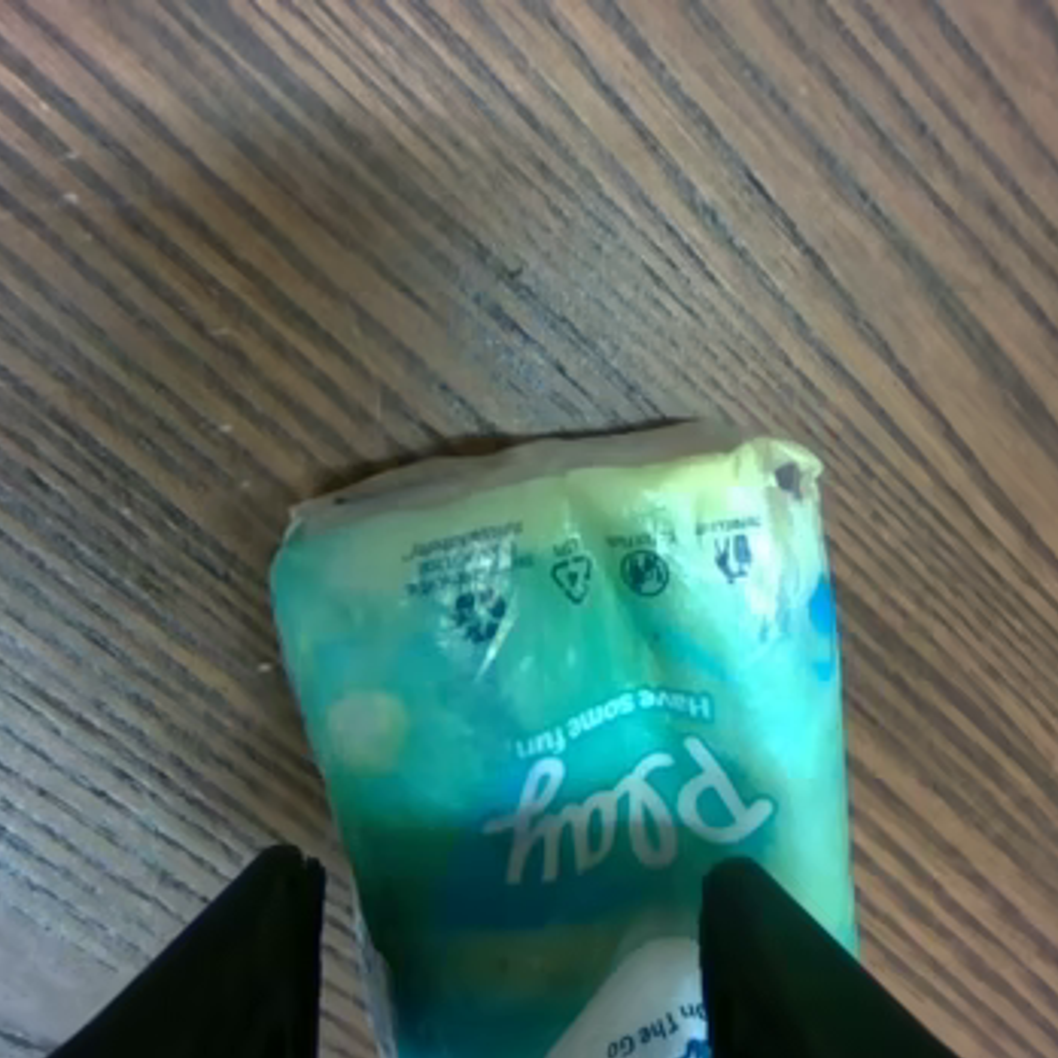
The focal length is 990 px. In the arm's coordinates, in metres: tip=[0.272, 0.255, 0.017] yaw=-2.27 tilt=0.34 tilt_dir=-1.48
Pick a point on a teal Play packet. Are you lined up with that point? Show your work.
Teal Play packet: at (560, 731)
Going straight down, the gripper lands at: (533, 904)
Gap right in the picture ≈ 0.002 m
Gap up in the picture ≈ 0.018 m
Picture right, in the arm's axes = (cos(yaw), sin(yaw)) = (cos(-2.27), sin(-2.27)) = (-0.644, -0.765)
Picture up, in the arm's axes = (-sin(yaw), cos(yaw)) = (0.765, -0.644)
Move = gap right × picture right + gap up × picture up = 0.002 × (-0.644, -0.765) + 0.018 × (0.765, -0.644) = (0.012, -0.013) m
Target = tip + move = (0.272, 0.255) + (0.012, -0.013) = (0.284, 0.242) m
Distance to move = √(0.012² + (-0.013)²) = 0.018 m
Lined up (within 0.02 m)? 0.018 < 0.02, so yes
